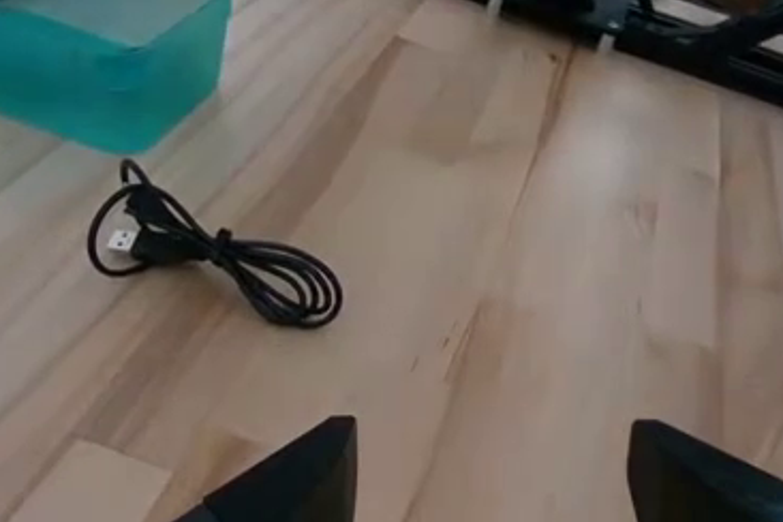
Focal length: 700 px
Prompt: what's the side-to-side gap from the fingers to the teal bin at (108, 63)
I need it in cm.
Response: left by 18.1 cm

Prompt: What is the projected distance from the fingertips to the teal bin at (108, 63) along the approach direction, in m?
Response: 0.283 m

